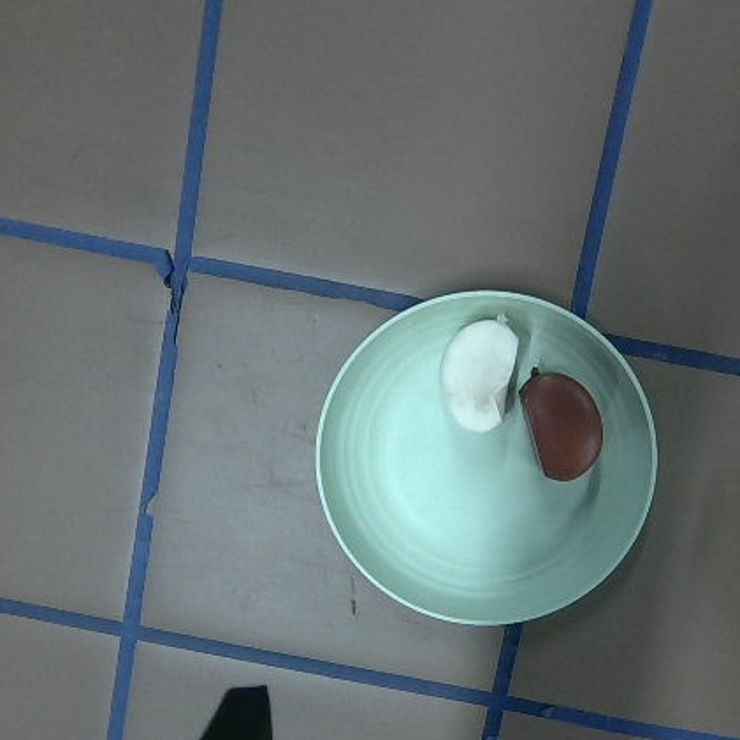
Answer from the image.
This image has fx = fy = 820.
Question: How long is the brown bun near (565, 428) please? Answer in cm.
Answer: 6.1 cm

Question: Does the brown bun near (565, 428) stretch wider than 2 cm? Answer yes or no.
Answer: yes

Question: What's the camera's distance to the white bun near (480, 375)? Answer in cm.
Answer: 45.8 cm

